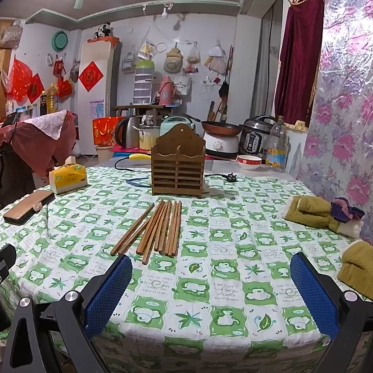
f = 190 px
<question>I'd like to know which is nearer the camera: the counter near column 227, row 301 or the chopsticks near column 151, row 228.
[a] the chopsticks
[b] the counter</question>
<answer>b</answer>
<question>Tell me how wide the slatted wooden chopstick holder near column 178, row 163 is.
[a] 9 centimetres
[b] 14 centimetres
[c] 5 centimetres
[d] 3 centimetres</question>
<answer>b</answer>
<question>Give me the longest visible dimension of the slatted wooden chopstick holder near column 178, row 163.
[a] 62 centimetres
[b] 36 centimetres
[c] 20 centimetres
[d] 109 centimetres</question>
<answer>c</answer>
